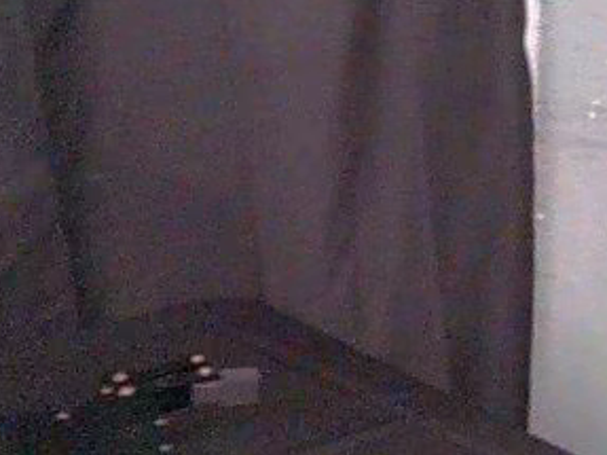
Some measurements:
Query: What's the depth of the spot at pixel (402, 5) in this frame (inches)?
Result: 34.2
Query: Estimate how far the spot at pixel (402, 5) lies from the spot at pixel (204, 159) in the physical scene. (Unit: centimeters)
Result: 26.2
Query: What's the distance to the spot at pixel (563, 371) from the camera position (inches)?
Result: 37.4
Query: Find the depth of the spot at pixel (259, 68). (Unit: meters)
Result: 0.864
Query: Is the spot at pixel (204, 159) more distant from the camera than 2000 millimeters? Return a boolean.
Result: false
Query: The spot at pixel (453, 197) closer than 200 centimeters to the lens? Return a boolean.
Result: true
